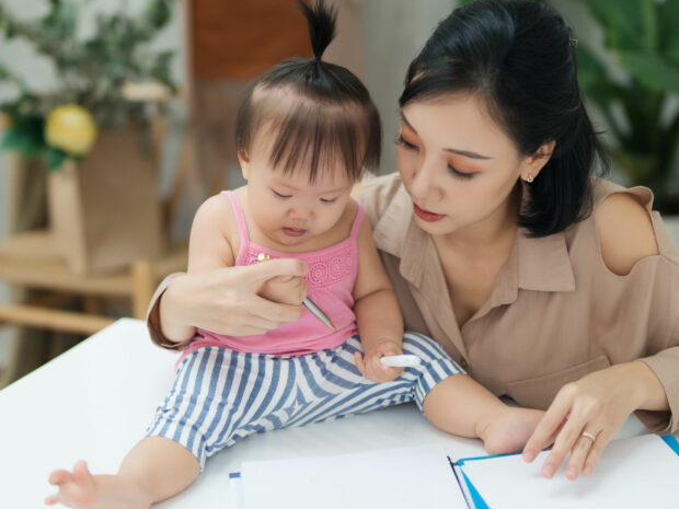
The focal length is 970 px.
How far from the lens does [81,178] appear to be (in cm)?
269

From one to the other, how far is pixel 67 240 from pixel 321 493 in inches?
75.7

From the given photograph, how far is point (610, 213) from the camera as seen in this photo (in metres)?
1.32

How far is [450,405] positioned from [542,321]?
0.20 m

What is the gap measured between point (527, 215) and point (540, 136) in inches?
6.1

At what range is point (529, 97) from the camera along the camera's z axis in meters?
1.16

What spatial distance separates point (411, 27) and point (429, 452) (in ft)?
8.03

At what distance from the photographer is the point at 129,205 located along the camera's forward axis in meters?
2.79

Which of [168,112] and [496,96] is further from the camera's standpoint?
[168,112]

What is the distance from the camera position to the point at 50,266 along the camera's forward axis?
2.86 m

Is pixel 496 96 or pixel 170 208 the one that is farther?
pixel 170 208

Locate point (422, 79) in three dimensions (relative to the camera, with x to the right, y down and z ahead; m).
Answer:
(0.10, -0.21, 1.18)

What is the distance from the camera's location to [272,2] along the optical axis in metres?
2.76

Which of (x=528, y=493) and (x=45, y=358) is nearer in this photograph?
(x=528, y=493)

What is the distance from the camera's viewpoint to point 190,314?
45.9 inches

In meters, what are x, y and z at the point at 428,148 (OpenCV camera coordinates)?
(0.11, -0.13, 1.18)

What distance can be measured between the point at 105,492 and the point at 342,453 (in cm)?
30

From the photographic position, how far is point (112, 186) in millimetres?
2753

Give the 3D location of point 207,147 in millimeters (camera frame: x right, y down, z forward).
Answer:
(-402, -327, 2952)

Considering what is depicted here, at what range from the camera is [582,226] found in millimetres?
1312

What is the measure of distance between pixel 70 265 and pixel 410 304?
1.70 meters

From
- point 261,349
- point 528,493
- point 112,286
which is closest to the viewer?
point 528,493

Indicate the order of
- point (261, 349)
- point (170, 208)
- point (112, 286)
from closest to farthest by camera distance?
point (261, 349)
point (112, 286)
point (170, 208)
